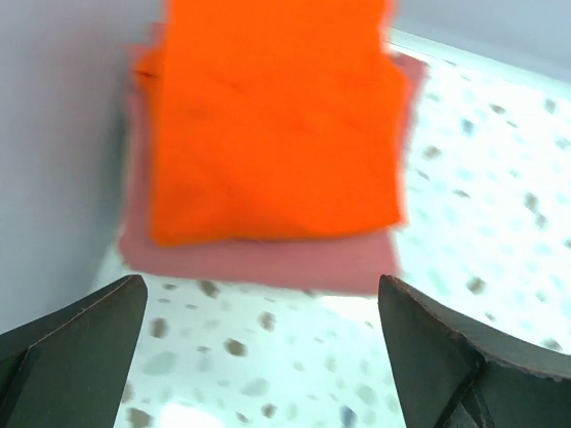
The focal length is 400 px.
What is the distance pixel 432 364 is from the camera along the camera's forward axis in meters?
0.097

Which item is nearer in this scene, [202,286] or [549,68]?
[202,286]

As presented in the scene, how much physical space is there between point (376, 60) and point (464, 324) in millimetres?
257

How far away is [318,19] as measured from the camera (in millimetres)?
300

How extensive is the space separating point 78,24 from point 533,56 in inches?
18.10

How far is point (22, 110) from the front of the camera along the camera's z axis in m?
0.242

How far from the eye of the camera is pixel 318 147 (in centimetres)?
30.4

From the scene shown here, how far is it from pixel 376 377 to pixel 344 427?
5.4 centimetres

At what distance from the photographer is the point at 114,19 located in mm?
301

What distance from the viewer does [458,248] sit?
40.9cm

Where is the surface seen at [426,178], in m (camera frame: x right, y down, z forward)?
(0.150, -0.037, 0.424)

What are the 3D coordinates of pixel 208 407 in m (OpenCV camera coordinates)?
(-0.071, 0.178, 0.365)

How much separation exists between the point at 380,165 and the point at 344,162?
2.9 cm

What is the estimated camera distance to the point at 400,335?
12.2 centimetres

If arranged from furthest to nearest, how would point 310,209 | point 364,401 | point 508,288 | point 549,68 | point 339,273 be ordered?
point 549,68
point 508,288
point 364,401
point 339,273
point 310,209

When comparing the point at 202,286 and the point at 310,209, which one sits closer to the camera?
the point at 310,209

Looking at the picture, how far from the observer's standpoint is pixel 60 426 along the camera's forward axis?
3.50 inches

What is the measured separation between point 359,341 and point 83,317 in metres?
0.324

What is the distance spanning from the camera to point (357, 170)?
31.1 centimetres

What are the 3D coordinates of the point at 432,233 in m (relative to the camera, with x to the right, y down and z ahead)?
(0.151, 0.021, 0.411)

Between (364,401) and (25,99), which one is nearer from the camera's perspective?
(25,99)

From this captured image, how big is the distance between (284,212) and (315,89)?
9.6cm

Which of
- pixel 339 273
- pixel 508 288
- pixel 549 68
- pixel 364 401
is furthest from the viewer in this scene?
pixel 549 68
